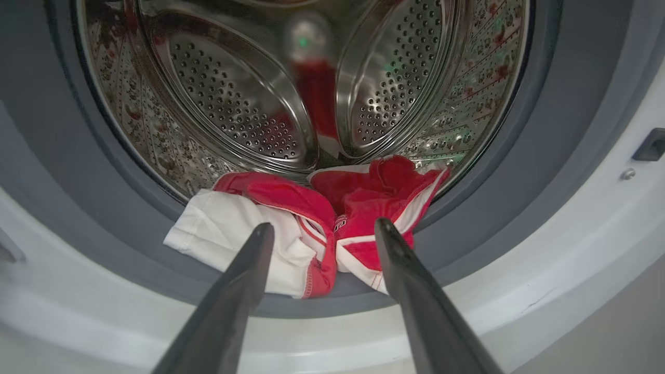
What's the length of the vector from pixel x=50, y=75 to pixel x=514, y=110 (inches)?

The distance is about 11.8 in.

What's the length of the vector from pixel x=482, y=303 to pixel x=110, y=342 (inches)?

The distance is about 12.6 in.

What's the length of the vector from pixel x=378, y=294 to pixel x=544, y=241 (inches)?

The distance is about 5.4 in.

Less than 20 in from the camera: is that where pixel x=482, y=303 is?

yes

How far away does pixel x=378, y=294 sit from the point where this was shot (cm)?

It's about 21.3 cm away.

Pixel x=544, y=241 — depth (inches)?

7.7 in or so.

